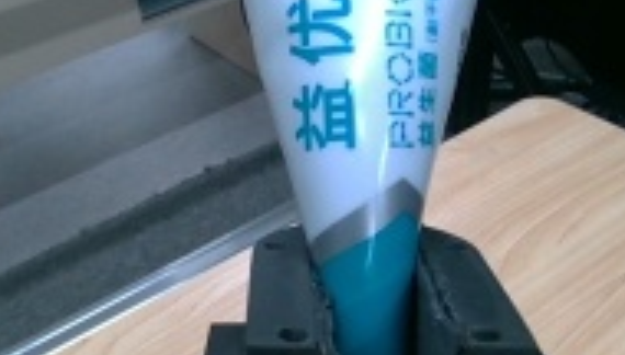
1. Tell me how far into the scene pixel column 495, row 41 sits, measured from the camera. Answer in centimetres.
Roughly 153.1 cm.
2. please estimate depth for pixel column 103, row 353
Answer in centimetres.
Roughly 42.8 cm.
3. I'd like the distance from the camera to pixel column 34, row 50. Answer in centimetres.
Roughly 132.7 cm.
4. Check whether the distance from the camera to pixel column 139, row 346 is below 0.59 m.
Yes.
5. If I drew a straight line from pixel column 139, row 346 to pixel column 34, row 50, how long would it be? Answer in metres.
Roughly 1.041 m.
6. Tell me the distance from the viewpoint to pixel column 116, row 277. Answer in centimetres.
Roughly 136.1 cm.
